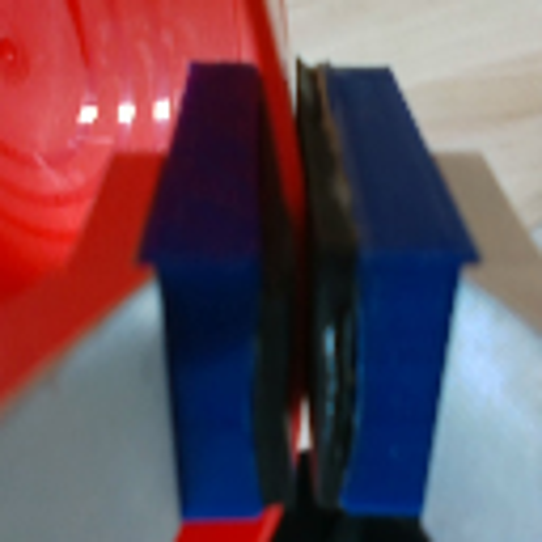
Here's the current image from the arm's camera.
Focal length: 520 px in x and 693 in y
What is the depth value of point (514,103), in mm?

304 mm.

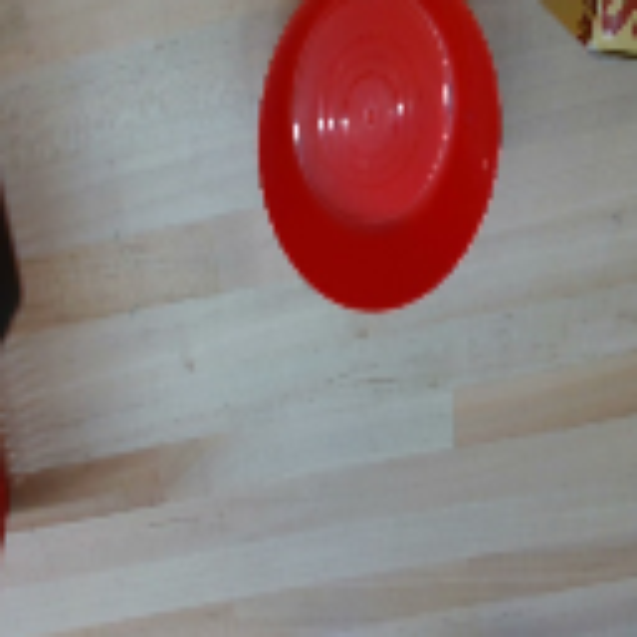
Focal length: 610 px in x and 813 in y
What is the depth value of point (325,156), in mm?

339 mm.

